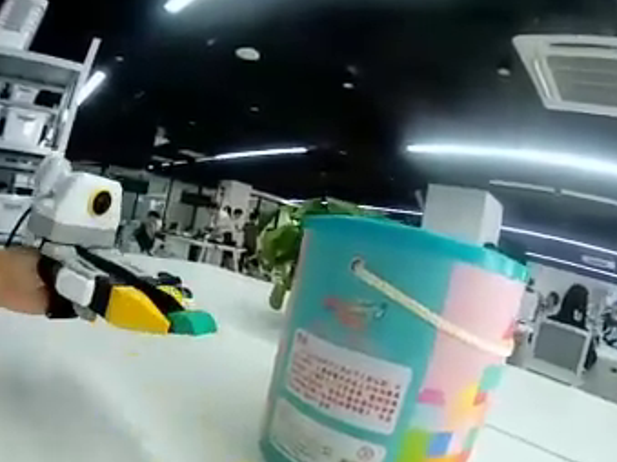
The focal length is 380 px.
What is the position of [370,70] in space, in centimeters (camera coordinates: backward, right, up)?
(-330.9, 60.3, 150.8)

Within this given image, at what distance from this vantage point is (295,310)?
0.29 metres

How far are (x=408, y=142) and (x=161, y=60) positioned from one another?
3.09 m

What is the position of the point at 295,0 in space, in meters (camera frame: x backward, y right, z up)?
(-2.533, -0.029, 1.770)

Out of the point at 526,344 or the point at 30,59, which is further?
the point at 526,344

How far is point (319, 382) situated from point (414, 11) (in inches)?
109.27

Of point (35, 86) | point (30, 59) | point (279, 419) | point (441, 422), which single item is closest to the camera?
point (441, 422)

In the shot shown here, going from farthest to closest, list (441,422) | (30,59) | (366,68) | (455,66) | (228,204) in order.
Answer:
1. (228,204)
2. (366,68)
3. (455,66)
4. (30,59)
5. (441,422)

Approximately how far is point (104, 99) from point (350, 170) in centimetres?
382.4

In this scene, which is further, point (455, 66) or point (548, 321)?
point (455, 66)

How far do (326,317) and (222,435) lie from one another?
0.15 m

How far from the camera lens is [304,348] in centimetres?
26.8

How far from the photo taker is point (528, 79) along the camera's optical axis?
8.249 feet

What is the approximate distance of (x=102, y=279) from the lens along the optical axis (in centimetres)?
24.6

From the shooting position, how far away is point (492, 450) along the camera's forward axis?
371 millimetres

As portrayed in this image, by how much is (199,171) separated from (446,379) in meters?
6.33

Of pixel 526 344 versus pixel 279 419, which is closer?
pixel 279 419

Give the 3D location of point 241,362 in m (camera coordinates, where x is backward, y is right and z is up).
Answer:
(-0.517, -0.095, -0.188)

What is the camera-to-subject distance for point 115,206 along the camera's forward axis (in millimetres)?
314

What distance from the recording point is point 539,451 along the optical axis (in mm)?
379

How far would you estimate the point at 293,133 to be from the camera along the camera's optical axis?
17.422ft

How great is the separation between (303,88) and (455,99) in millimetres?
1604

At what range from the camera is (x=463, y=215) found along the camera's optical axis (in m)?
5.45
